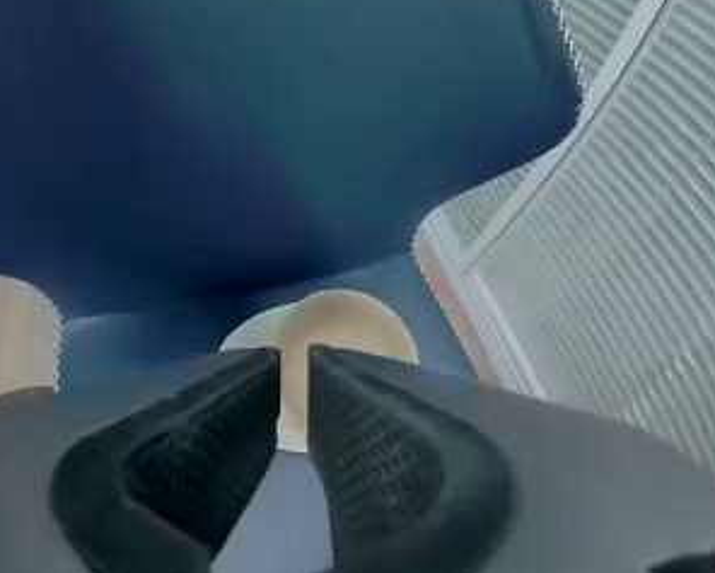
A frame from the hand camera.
> Which is the closer of the two, point column 66, row 54 or point column 158, row 95?
point column 66, row 54
> How far from the camera would you say the dish at column 358, row 325 is? Give it in millimeters. Leave out the unit.
342
> Give the depth of point column 370, row 201 relative to the camera. Give it in millimeters. Leave out the unit.
311
> Is point column 300, row 146 farther from the camera than point column 320, row 199? Reply YES or NO.
NO.
